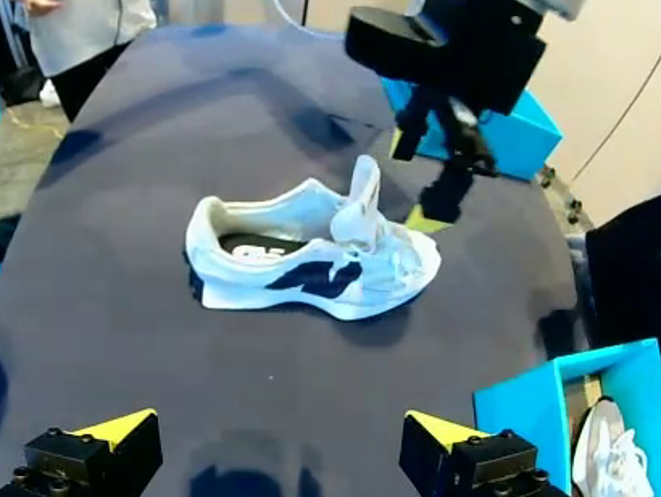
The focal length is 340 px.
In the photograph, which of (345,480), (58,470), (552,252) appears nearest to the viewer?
(58,470)

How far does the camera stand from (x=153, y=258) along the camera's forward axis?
0.375 meters

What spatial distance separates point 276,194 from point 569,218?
2.370m

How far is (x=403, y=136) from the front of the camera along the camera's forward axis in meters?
0.304

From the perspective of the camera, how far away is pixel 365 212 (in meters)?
0.313

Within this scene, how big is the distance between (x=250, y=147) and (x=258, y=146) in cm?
1.3

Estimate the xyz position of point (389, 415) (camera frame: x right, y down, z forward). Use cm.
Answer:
(6.9, 17.7, 33.3)

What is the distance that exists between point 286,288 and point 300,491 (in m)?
0.211

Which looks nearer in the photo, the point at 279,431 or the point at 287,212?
the point at 279,431

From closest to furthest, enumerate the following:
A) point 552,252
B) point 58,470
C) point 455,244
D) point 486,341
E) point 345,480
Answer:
1. point 58,470
2. point 345,480
3. point 486,341
4. point 455,244
5. point 552,252

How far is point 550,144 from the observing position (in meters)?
0.555

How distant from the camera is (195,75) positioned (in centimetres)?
62.3

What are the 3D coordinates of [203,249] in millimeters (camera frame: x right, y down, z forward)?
(-115, -1, 295)

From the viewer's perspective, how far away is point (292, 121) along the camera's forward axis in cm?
57.0

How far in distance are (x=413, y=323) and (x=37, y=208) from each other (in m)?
0.570

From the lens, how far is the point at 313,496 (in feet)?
0.884

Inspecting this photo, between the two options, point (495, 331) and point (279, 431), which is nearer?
point (279, 431)

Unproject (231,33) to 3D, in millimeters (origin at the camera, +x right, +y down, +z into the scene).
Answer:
(-246, -612, 781)

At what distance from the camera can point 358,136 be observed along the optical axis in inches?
22.85

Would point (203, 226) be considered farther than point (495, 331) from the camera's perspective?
No

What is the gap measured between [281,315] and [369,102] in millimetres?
496

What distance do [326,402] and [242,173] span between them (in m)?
0.334

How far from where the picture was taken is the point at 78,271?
341 mm
